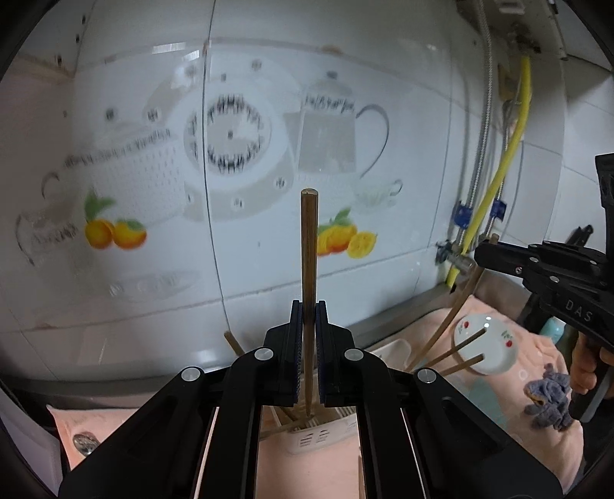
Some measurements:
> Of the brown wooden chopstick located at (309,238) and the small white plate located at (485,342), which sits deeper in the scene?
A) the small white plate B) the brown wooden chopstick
A
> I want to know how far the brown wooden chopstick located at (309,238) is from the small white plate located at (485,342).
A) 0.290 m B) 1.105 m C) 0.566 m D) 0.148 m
C
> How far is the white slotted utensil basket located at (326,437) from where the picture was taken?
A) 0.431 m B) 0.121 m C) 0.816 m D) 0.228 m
D
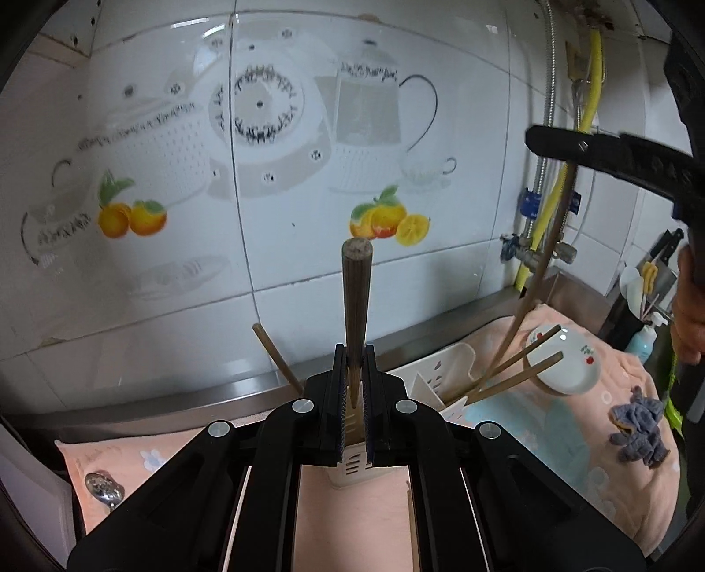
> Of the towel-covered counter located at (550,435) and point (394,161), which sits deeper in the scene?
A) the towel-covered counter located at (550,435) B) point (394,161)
A
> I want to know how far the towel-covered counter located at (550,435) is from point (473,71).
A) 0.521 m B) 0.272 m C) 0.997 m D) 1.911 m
A
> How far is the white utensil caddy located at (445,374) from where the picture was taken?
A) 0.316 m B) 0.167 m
A
